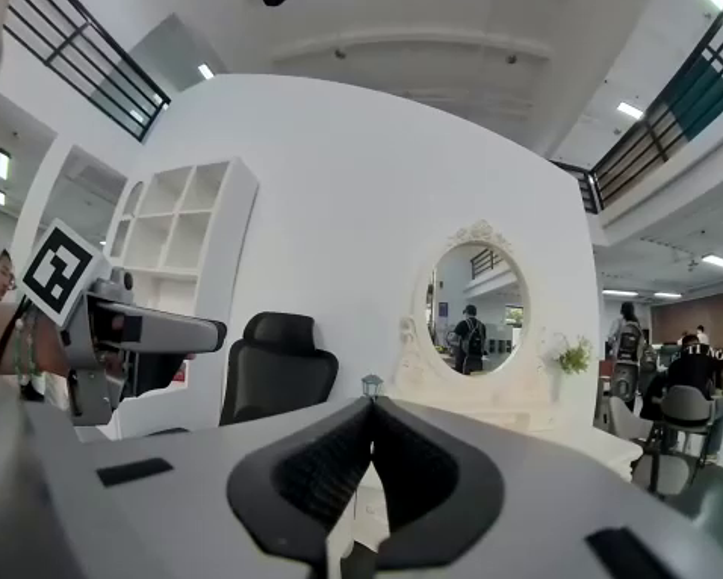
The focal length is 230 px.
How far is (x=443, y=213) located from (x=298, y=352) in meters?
0.919

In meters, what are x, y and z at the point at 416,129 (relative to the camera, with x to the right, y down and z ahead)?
(0.315, -0.957, 1.163)

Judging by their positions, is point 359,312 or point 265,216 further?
point 265,216

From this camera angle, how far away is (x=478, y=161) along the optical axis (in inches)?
41.33

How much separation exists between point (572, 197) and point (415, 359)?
126.2 cm

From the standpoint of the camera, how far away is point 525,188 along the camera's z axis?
975 millimetres

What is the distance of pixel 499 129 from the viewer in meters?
3.765

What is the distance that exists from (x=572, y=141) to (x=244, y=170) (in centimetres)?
542.1

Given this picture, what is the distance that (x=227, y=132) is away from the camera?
59.51 inches

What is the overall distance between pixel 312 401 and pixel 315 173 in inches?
46.67

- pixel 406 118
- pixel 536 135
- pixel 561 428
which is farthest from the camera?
pixel 536 135

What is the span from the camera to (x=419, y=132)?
1154 millimetres

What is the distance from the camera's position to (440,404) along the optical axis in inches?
31.60

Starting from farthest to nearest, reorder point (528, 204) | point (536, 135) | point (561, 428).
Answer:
point (536, 135)
point (528, 204)
point (561, 428)

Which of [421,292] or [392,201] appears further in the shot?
[392,201]

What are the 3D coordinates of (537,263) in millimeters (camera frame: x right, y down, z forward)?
(820, -119, 886)

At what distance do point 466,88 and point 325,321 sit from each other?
5.201m

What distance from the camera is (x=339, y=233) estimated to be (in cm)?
112.4

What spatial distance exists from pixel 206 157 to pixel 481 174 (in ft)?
6.447

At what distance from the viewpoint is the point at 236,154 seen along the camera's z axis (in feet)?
4.635

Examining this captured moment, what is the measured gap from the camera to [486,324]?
35.44 inches

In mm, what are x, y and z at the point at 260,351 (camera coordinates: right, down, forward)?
(-451, 276, 967)

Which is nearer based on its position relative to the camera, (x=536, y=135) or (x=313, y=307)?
(x=313, y=307)
